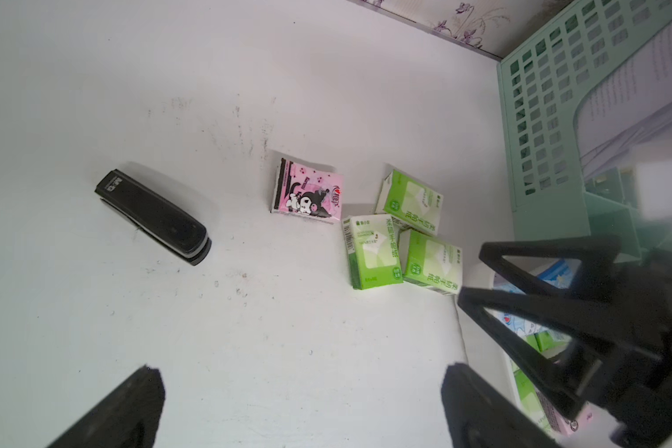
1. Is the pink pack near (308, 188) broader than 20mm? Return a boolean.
true
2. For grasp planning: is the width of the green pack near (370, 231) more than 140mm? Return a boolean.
false
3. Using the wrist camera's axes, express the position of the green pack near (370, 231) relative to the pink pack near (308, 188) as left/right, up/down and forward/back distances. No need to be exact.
right: 67mm, down: 43mm, forward: 8mm
